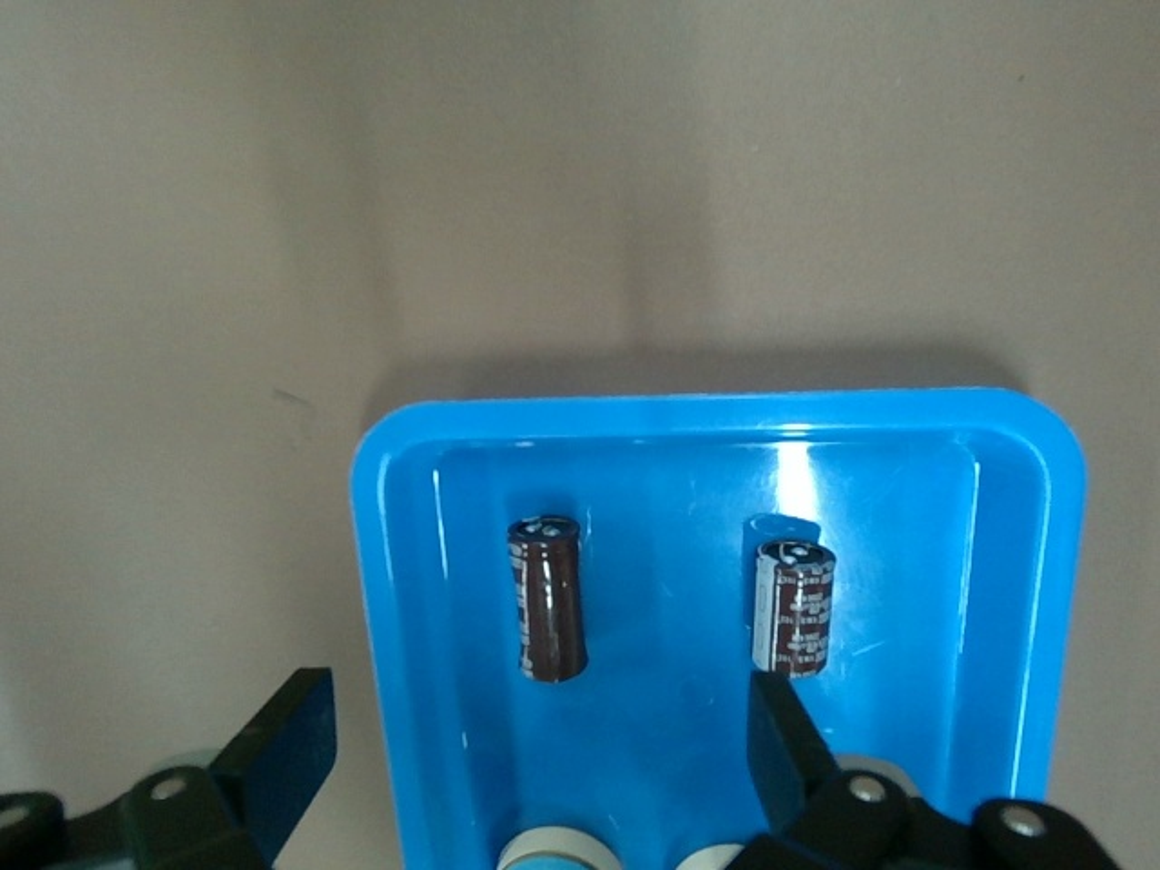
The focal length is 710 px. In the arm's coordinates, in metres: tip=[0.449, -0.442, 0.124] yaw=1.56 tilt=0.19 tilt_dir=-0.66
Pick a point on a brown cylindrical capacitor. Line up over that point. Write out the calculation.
Brown cylindrical capacitor: pixel (541, 542)
Spot straight below the gripper: (596, 517)
Gap right in the picture ≈ -0.018 m
Gap up in the picture ≈ -0.001 m
Picture right, in the arm's axes = (cos(yaw), sin(yaw)) = (cos(1.56), sin(1.56)) = (0.011, 1.000)
Picture up, in the arm's axes = (-sin(yaw), cos(yaw)) = (-1.000, 0.011)
Move = gap right × picture right + gap up × picture up = -0.018 × (0.011, 1.000) + (-0.001) × (-1.000, 0.011) = (0.001, -0.018) m
New position = tip + move = (0.449, -0.442) + (0.001, -0.018) = (0.450, -0.460) m
Distance to move = √(0.001² + (-0.018)²) = 0.018 m
Lined up before the move (within 0.02 m)? 0.018 < 0.02, so yes
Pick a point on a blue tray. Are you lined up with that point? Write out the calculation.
Blue tray: pixel (945, 493)
Spot straight below the gripper: (596, 517)
Gap right in the picture ≈ 0.137 m
Gap up in the picture ≈ 0.012 m
Picture right, in the arm's axes = (cos(yaw), sin(yaw)) = (cos(1.56), sin(1.56)) = (0.011, 1.000)
Picture up, in the arm's axes = (-sin(yaw), cos(yaw)) = (-1.000, 0.011)
Move = gap right × picture right + gap up × picture up = 0.137 × (0.011, 1.000) + 0.012 × (-1.000, 0.011) = (-0.010, 0.137) m
New position = tip + move = (0.449, -0.442) + (-0.010, 0.137) = (0.439, -0.305) m
Distance to move = √((-0.010)² + 0.137²) = 0.137 m
Lined up (within 0.02 m)? 0.137 ≥ 0.02, so no
